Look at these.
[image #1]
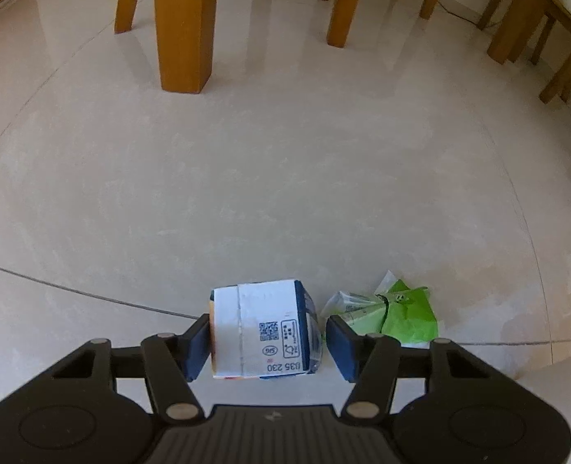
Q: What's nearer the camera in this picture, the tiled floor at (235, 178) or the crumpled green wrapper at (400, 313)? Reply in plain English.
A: The crumpled green wrapper, it seems.
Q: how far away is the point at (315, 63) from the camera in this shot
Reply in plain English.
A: The camera is 416 millimeters from the point at (315, 63).
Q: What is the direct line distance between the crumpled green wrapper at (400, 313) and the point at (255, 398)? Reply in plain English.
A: Somewhere around 120 millimeters.
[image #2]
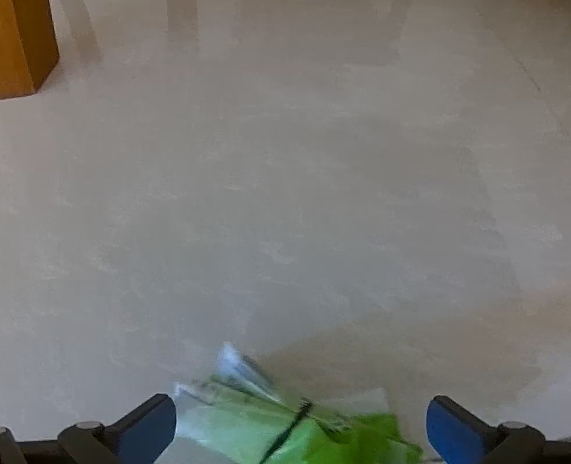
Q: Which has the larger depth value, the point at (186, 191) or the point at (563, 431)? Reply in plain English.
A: I'd go with the point at (186, 191).
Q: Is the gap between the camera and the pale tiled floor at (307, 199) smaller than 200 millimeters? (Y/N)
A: N
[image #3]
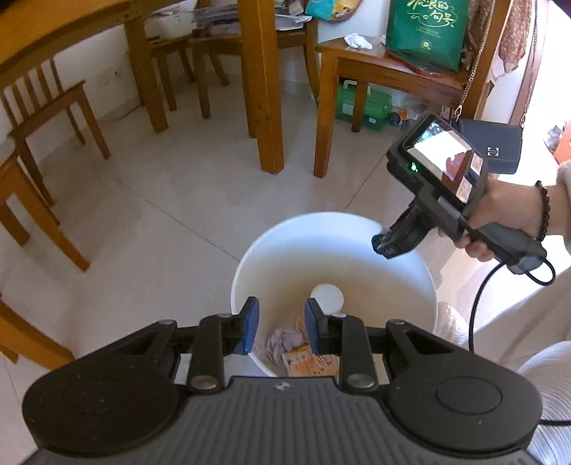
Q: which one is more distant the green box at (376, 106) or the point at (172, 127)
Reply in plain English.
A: The point at (172, 127) lies farther out.
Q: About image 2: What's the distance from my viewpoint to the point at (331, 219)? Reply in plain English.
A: 242 millimeters or so.
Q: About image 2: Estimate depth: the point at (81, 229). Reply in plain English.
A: About 226 millimeters from the camera.
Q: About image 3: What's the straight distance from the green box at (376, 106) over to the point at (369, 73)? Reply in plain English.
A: Around 480 millimeters.
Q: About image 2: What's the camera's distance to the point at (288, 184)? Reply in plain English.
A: 255 millimeters.
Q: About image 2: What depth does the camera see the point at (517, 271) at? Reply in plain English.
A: It's about 234 millimeters away.
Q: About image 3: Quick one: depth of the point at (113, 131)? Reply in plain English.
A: I'd say 1143 millimeters.
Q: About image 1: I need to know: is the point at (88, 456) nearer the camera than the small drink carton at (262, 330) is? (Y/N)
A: Y
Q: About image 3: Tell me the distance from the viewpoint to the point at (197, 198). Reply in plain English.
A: The point at (197, 198) sits about 744 millimeters away.
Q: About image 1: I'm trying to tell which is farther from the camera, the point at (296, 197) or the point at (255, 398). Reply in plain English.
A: The point at (296, 197) is farther.
